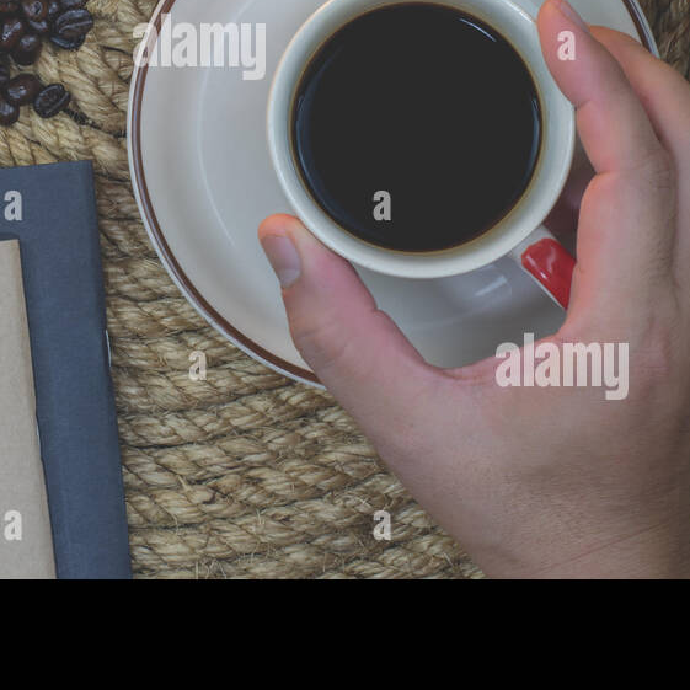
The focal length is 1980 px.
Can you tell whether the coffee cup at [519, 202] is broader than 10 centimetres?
No
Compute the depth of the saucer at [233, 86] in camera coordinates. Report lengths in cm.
54.8 centimetres
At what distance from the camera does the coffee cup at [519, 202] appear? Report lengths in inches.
20.7 inches
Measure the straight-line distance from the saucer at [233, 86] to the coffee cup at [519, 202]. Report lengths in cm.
8.5 centimetres
